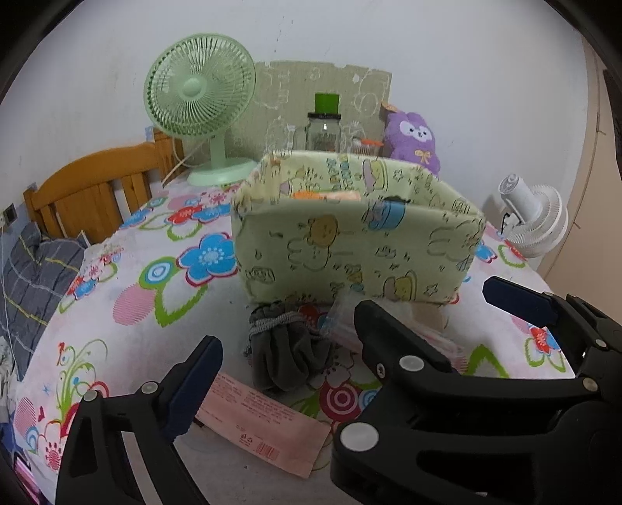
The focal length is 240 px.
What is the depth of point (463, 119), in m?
0.509
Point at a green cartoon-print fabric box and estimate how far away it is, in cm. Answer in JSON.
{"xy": [331, 253], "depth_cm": 16.5}
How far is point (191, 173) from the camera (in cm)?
46.3
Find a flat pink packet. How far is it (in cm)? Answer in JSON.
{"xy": [264, 424], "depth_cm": 12.2}
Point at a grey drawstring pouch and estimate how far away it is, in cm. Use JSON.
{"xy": [288, 350], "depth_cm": 14.1}
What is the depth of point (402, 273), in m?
0.180
